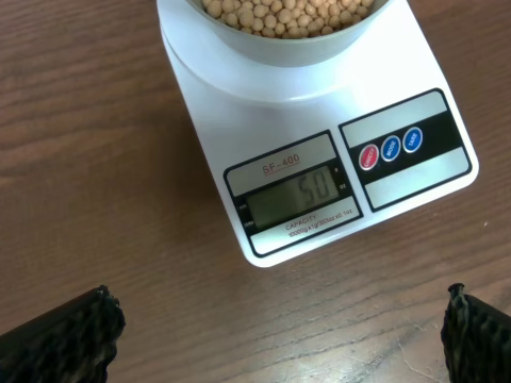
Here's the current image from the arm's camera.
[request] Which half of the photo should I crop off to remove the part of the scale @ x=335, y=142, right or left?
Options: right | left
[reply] right
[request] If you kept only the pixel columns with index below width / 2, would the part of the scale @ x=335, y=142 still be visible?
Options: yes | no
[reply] no
